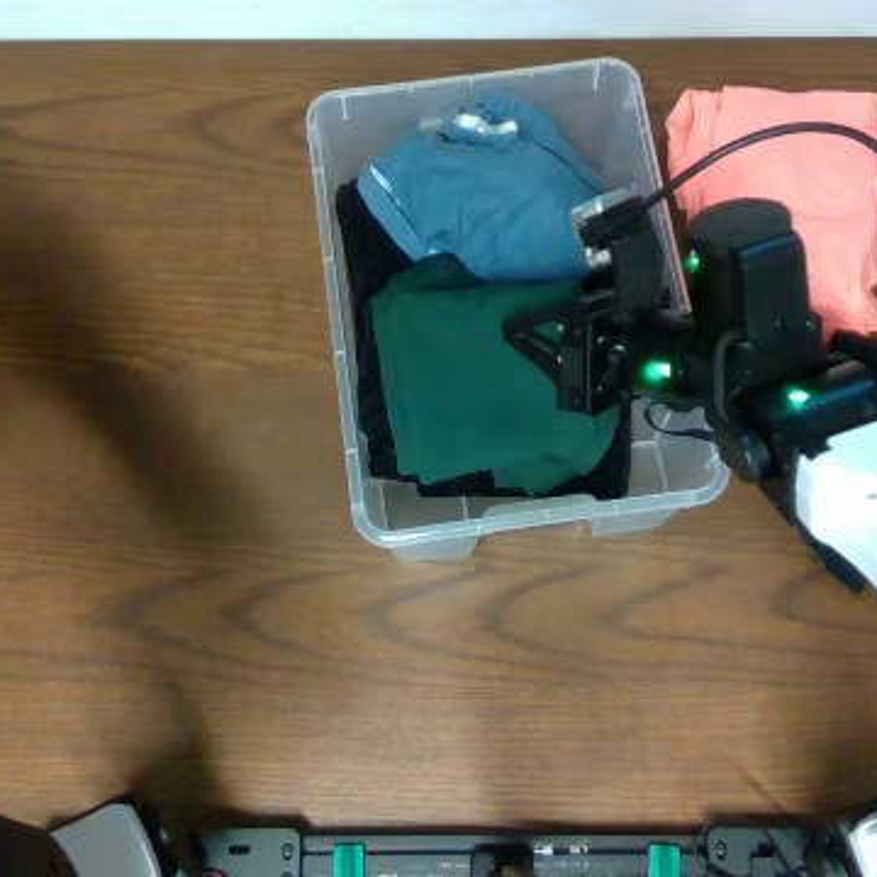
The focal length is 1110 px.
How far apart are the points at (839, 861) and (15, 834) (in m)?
0.502
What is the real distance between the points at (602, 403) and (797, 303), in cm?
14.8
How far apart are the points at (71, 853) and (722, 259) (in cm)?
46.7
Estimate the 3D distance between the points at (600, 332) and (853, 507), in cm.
20.7
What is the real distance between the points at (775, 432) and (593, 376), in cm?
14.7
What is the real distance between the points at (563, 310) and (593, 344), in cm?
4.6
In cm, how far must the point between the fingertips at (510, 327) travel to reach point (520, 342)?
1.7
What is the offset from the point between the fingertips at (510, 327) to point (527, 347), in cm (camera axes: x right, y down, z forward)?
1.1, 1.5, -1.6
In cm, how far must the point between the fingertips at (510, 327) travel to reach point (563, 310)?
6.9
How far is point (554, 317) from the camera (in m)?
0.734
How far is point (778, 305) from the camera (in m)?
0.601
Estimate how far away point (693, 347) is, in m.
0.672
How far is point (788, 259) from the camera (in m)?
0.588
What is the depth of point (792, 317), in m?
0.608
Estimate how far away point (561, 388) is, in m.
0.710
